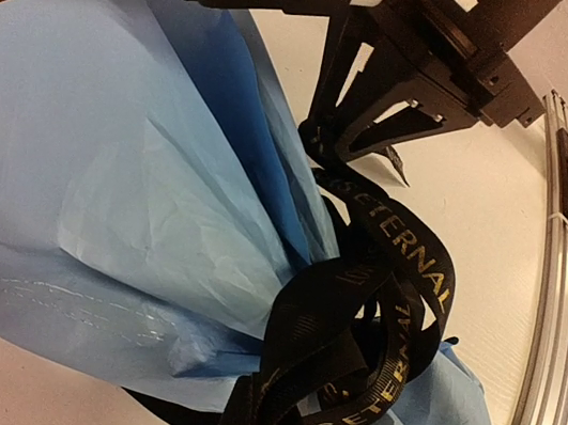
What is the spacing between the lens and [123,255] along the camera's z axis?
82 millimetres

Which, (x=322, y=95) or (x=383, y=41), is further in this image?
(x=322, y=95)

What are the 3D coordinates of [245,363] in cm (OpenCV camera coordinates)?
(-1.2, 4.8, 10.9)

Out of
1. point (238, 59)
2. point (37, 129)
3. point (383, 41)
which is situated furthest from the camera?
point (238, 59)

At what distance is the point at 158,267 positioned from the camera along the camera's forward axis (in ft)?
0.283

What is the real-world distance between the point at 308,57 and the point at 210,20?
0.165 metres

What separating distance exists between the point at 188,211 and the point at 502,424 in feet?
0.945

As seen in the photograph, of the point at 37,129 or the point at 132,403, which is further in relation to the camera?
the point at 132,403

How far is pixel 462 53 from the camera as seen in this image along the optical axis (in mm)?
105

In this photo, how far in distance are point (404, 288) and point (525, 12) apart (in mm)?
117

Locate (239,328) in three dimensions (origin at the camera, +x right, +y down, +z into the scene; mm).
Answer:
(-13, 34, 102)

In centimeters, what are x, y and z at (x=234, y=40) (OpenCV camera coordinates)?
(-2.1, -7.6, 14.6)

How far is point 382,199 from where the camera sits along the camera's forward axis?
0.507ft

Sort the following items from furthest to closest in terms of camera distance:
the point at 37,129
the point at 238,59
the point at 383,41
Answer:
the point at 238,59
the point at 383,41
the point at 37,129

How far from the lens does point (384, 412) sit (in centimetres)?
11.5

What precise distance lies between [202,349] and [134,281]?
0.112 ft

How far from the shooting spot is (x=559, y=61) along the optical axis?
449 millimetres

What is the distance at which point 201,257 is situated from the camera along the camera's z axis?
9.3 cm

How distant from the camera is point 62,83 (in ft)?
0.286

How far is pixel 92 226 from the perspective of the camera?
79 millimetres

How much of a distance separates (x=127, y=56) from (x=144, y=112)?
22 mm

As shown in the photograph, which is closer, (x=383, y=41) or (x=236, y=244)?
(x=236, y=244)

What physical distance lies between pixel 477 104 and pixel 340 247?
84 millimetres
